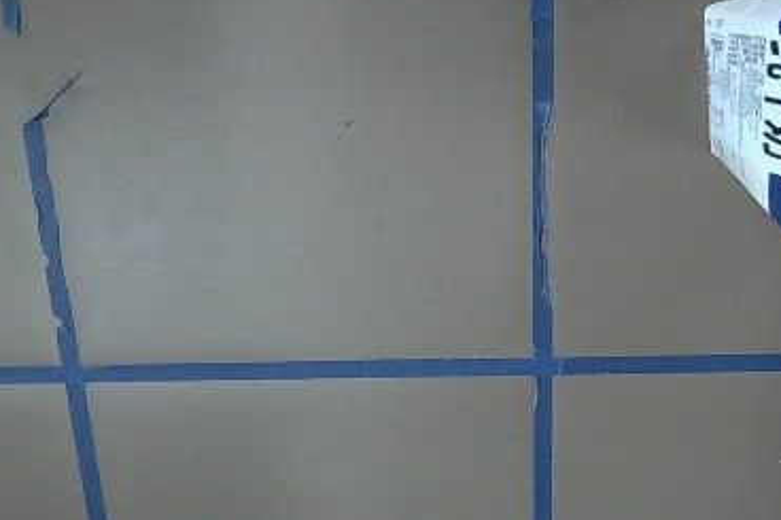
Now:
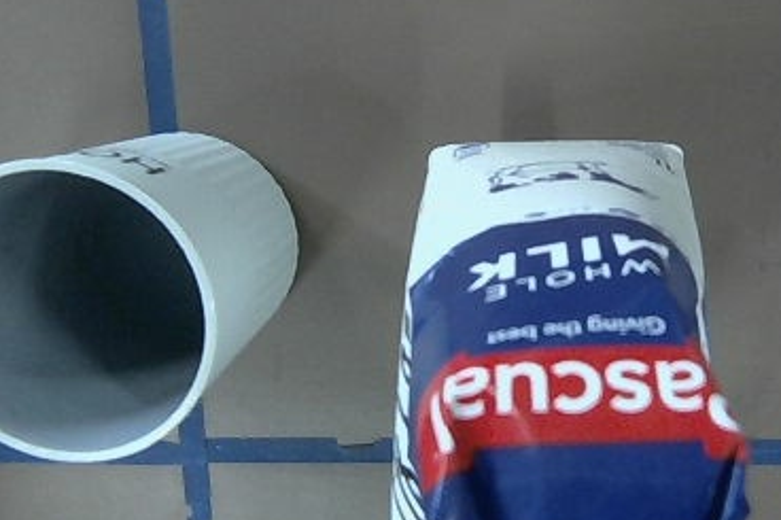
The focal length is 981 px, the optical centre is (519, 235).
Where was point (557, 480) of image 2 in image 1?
moved
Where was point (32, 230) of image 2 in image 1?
out of view
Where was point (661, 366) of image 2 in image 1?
moved
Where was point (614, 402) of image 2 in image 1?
moved
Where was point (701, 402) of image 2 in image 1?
moved
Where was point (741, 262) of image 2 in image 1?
out of view
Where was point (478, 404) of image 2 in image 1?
moved
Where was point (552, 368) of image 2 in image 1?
moved
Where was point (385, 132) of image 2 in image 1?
out of view
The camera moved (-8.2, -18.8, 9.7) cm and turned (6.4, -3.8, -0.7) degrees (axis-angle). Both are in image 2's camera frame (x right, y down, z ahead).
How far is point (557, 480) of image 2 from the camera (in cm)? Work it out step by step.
In image 1: it moved, so can't triangulate
Estimated depth ~ 13.3 cm
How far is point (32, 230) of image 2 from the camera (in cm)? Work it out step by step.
In image 1: out of view, so can't triangulate
Estimated depth ~ 30.3 cm
